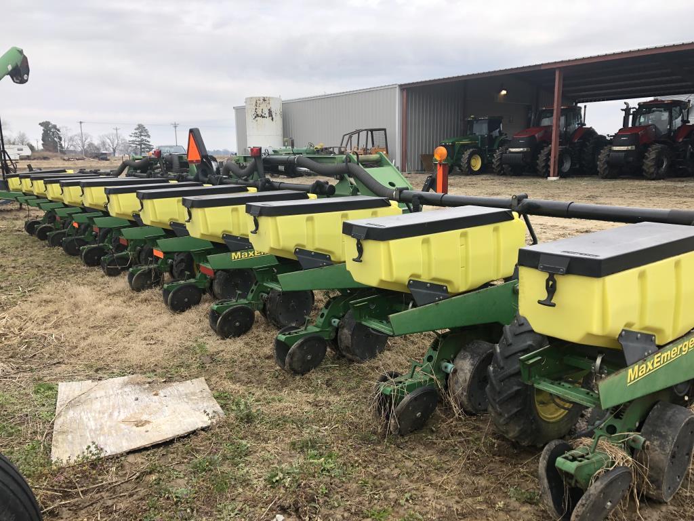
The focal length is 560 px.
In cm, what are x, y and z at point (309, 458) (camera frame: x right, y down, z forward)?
(-20, 105, 297)

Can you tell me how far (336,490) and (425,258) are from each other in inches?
54.3

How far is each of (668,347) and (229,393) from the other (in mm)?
2632

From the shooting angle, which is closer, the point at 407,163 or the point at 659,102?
the point at 659,102

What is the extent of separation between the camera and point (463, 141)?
22422 millimetres

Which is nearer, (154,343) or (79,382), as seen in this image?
(79,382)

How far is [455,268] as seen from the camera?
3443 mm

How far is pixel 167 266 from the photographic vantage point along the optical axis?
656 centimetres

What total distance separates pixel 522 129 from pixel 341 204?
1100 inches

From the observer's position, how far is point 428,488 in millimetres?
2707

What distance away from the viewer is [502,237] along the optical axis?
145 inches

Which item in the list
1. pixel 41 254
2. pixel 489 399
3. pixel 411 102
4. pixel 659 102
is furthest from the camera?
pixel 411 102

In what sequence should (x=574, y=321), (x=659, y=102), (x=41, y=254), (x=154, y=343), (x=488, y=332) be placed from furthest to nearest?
(x=659, y=102) → (x=41, y=254) → (x=154, y=343) → (x=488, y=332) → (x=574, y=321)

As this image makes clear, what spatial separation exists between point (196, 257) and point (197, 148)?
3100 millimetres

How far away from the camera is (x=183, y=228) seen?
603 cm

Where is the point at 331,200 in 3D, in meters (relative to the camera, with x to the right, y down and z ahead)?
(-0.12, -0.49, 4.55)

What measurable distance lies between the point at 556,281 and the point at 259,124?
27931mm

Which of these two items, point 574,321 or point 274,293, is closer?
point 574,321

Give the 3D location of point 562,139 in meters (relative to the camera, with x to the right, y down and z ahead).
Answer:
(7.78, -4.38, 20.28)

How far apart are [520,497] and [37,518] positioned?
6.63 ft

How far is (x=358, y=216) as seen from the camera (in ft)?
15.0

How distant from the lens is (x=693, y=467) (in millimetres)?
2787

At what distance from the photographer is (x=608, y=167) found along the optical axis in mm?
17922
